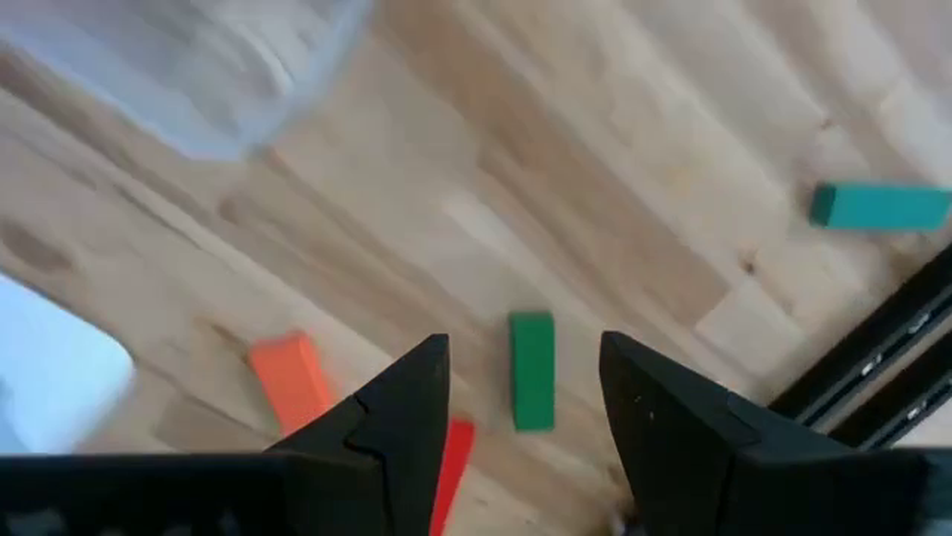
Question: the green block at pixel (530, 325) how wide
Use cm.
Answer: ~2.5 centimeters

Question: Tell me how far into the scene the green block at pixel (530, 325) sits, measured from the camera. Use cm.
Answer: ~28.1 centimeters

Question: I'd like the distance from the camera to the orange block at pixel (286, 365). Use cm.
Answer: ~26.6 centimeters

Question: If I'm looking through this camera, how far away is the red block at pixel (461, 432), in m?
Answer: ~0.304 meters

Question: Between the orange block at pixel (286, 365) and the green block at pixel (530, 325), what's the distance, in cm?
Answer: ~13.8 centimeters

